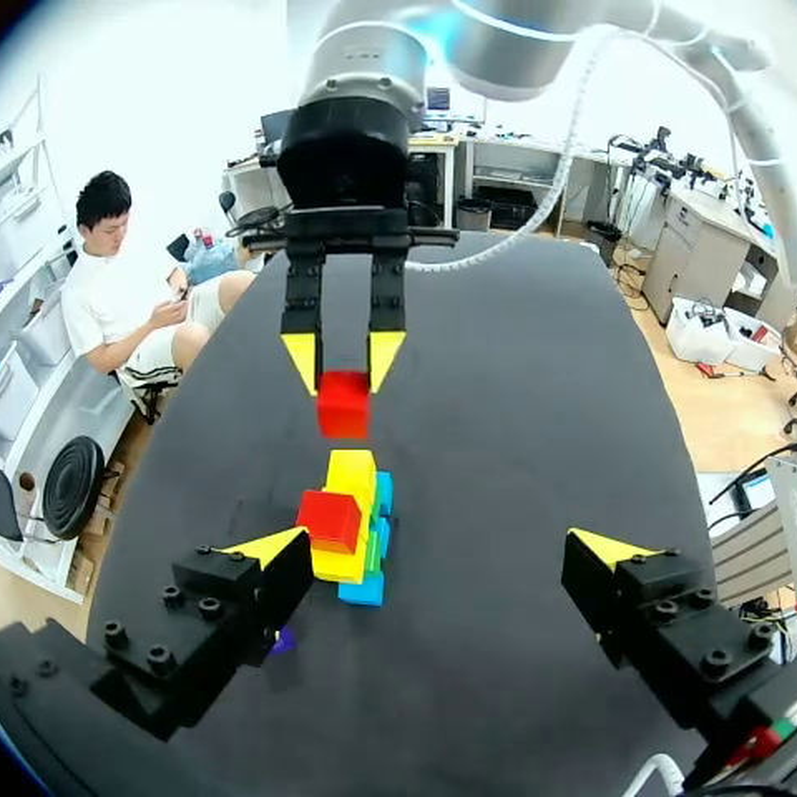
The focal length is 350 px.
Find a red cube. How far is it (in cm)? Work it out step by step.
Pixel: (344, 389)
Edges: (340, 436), (344, 372)
Size in pixels = sqrt((344 - 340)^2 + (436 - 372)^2) = 64 px
Physical size ≈ 4.1 cm
Depth = focal length * physical size / size in pixels = 350 * 4.1 / 64 = 22.4 cm
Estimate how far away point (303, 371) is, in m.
0.197
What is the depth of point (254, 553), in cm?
7.7
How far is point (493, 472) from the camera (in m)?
0.336
